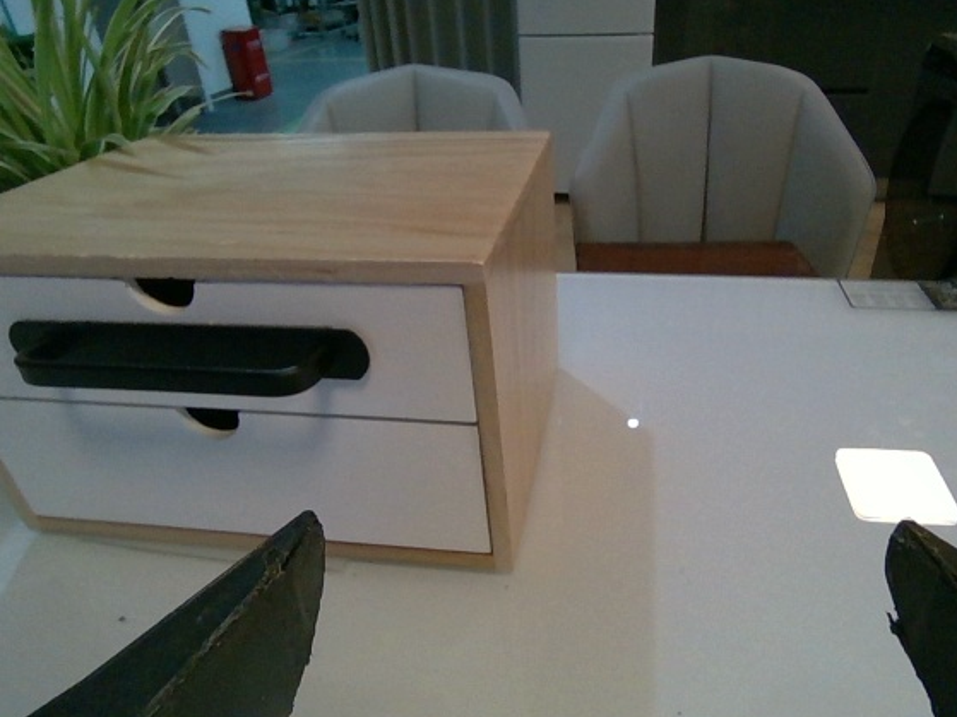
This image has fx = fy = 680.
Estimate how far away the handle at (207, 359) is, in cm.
35.3
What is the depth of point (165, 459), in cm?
40.6
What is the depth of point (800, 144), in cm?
108.2
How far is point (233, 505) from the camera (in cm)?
42.2
